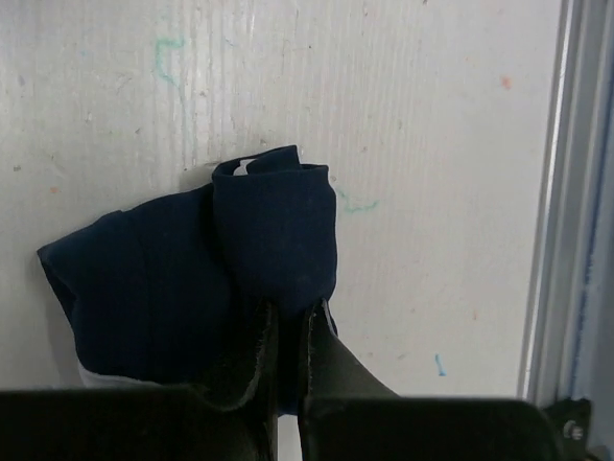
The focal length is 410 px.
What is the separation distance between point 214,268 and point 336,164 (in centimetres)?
6.6

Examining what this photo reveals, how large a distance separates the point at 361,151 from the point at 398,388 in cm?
11.8

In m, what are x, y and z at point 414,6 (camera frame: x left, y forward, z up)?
(-0.047, 0.176, 0.097)

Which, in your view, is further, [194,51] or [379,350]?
[379,350]

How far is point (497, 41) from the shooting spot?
0.208 m

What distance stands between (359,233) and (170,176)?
0.082m

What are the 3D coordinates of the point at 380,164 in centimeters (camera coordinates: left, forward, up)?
(-3.2, 17.7, 2.9)

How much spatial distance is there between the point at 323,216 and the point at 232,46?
65mm

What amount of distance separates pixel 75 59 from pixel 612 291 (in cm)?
37.0

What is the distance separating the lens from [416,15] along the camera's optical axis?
6.96 inches

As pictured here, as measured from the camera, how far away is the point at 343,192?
16.8cm

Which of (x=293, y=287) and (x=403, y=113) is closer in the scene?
(x=293, y=287)

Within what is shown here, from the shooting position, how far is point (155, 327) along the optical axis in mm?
123

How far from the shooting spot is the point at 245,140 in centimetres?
14.3

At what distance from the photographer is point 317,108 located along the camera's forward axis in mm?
157

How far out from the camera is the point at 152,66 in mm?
125

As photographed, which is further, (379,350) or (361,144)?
(379,350)

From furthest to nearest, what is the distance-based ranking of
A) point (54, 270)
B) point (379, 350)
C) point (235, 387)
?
point (379, 350) > point (54, 270) > point (235, 387)

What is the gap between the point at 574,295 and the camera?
0.907ft

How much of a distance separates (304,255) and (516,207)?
0.166 m

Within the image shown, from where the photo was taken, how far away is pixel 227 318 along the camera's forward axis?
0.444ft

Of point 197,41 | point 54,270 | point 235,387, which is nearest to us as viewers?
point 235,387

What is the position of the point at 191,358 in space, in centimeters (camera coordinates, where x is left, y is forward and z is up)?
(3.7, 13.0, -4.1)
